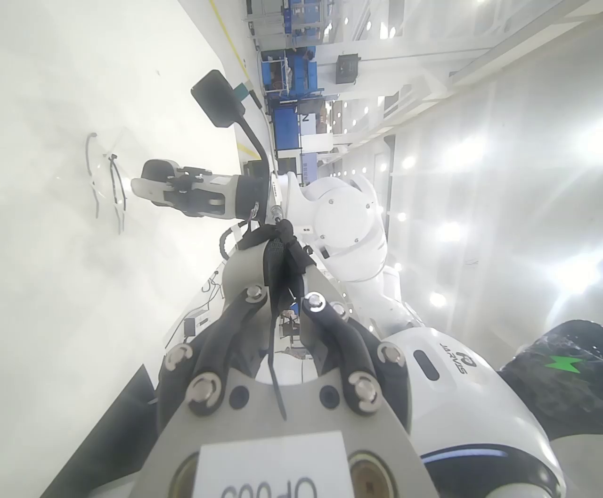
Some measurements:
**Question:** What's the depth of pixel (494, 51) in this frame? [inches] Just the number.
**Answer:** 132.7

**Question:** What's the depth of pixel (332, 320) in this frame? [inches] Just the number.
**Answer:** 3.3

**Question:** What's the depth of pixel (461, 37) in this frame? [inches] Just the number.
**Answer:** 149.2

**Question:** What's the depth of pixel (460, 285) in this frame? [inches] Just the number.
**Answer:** 169.9

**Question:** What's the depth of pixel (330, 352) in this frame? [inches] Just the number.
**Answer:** 3.1

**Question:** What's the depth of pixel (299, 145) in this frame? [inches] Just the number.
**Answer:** 229.6

